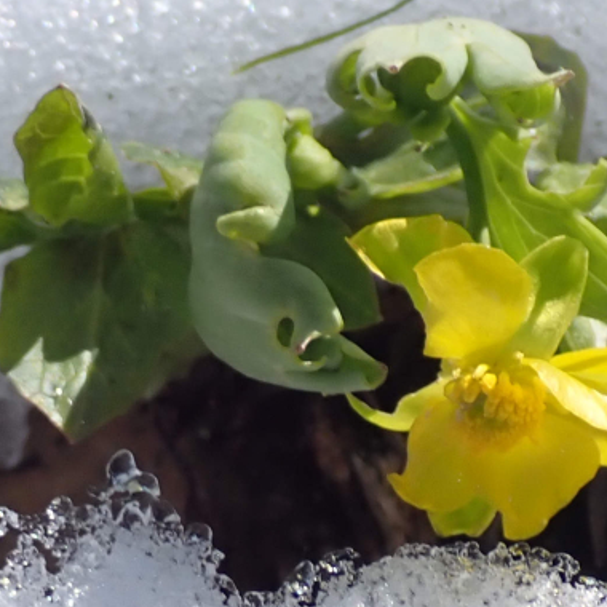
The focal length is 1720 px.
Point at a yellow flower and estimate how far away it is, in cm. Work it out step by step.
Pixel: (521, 395)
Edges: (451, 248), (569, 500)
Size in pixels = √((569 − 451)² + (500 − 248)²) = 278 px
Actual size ≈ 3.0 cm
Distance from the camera = focal length × actual size ÷ size in pixels = 1720 × 3.0 ÷ 278 = 18.6 cm
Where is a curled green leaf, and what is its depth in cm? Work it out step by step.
Pixel: (257, 283)
Edges: (226, 114), (299, 388)
Size in pixels = √((299 − 226)² + (388 − 114)²) = 284 px
Actual size ≈ 3.1 cm
Distance from the camera = focal length × actual size ÷ size in pixels = 1720 × 3.1 ÷ 284 = 18.8 cm
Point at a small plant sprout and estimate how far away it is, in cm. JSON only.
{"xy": [315, 253], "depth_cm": 20.2}
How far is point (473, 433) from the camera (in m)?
0.187
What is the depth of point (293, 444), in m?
0.228
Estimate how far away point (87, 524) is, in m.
0.217
